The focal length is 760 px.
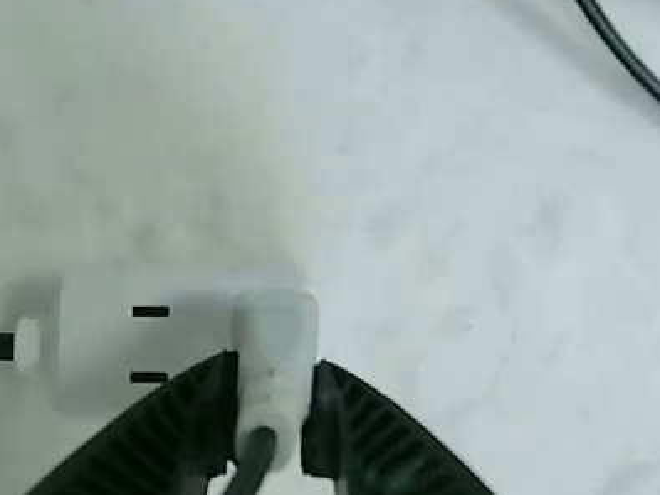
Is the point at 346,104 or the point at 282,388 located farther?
the point at 346,104

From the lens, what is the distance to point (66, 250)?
0.164m

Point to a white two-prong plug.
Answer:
(274, 338)

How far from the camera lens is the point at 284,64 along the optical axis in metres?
0.169

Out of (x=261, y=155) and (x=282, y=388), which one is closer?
(x=282, y=388)

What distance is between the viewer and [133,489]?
99mm

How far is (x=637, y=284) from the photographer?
171 millimetres

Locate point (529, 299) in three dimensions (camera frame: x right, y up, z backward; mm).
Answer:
(43, -11, -169)

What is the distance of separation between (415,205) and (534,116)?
33 mm

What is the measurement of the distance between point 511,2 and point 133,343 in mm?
110

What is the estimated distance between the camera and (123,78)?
170mm

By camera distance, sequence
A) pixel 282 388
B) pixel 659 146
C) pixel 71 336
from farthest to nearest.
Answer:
pixel 659 146
pixel 71 336
pixel 282 388

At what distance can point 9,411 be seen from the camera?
0.520 feet

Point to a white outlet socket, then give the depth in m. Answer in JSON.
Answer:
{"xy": [130, 341], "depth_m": 0.154}

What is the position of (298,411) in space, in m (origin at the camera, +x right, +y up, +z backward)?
(-0.005, -0.027, -0.123)

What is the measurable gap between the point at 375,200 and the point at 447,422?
0.051 metres

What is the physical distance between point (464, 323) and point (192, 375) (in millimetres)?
66

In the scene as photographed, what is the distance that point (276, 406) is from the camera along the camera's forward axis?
0.121m

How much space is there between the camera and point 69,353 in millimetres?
153
